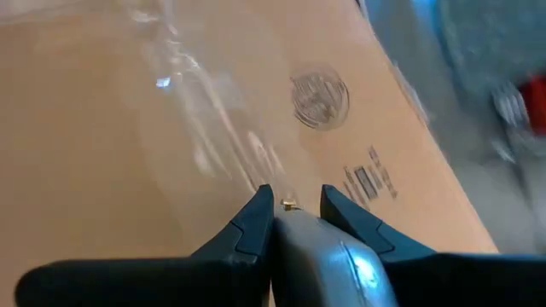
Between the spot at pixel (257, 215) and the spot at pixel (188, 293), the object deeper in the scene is the spot at pixel (257, 215).
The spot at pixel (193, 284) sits 3.5 centimetres from the camera.
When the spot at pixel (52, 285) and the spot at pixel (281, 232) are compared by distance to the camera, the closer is the spot at pixel (52, 285).
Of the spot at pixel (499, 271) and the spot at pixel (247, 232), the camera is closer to the spot at pixel (499, 271).
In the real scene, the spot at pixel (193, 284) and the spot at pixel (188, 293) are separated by 0.2 centimetres, point to point.
